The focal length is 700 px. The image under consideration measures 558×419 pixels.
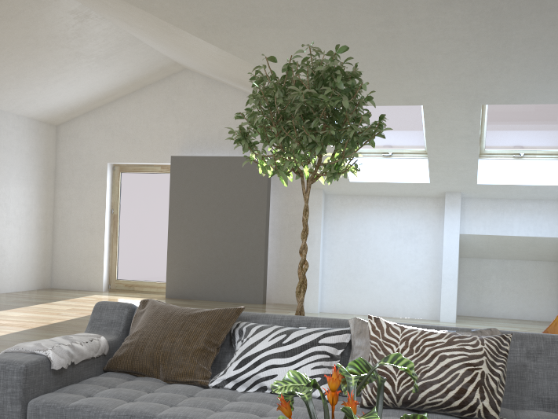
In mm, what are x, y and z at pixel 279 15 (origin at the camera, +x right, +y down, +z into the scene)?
(0, -1752, 6406)

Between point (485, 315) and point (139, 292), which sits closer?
point (485, 315)

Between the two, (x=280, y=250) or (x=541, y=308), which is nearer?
(x=541, y=308)

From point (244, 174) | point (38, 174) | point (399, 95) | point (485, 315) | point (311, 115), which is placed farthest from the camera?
point (38, 174)

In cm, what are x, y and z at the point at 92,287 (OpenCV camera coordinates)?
(-314, 131, 1166)

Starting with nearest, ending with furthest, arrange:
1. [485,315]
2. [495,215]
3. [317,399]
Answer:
[317,399], [495,215], [485,315]

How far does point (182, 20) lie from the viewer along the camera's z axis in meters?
6.66

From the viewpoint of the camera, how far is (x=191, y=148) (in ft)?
37.1

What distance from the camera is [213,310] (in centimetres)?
308

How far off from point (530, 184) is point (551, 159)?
392 millimetres

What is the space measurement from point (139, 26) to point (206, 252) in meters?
3.89

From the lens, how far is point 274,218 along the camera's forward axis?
10874mm

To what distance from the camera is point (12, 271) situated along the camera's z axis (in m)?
10.9

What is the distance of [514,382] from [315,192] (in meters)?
6.99

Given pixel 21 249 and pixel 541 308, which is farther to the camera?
pixel 21 249

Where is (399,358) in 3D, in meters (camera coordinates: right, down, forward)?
(0.25, 0.31, 1.44)

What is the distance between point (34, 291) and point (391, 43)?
24.2 ft

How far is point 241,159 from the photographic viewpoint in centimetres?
1073

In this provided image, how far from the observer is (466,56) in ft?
21.6

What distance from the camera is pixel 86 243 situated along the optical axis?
38.5 feet

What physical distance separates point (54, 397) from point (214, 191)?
8.32m

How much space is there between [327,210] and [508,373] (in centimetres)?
704

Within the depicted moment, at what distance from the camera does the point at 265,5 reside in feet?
20.7
